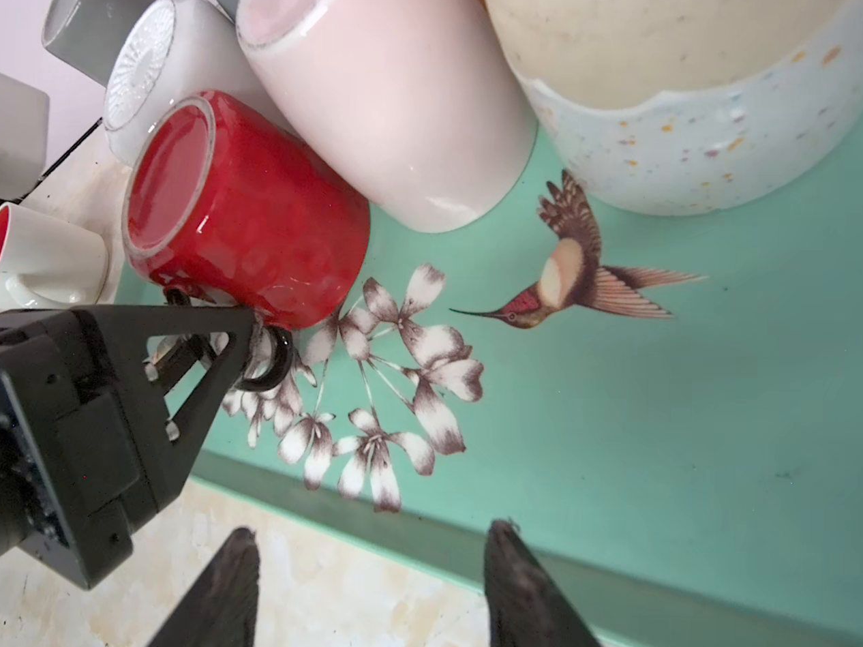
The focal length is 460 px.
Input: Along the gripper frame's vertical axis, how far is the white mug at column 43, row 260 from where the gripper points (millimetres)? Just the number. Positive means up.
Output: -64
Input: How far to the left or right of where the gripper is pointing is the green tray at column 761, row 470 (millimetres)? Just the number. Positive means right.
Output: 108
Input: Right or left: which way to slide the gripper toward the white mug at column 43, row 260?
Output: left
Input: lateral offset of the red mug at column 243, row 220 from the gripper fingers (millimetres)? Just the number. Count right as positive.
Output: -52
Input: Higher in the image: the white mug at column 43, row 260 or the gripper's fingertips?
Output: the white mug at column 43, row 260
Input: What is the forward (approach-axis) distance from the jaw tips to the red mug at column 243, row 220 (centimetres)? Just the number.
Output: 11.5
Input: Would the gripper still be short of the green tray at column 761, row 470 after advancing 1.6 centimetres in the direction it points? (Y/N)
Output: Y
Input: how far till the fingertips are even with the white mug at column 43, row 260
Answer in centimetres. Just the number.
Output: 29.4
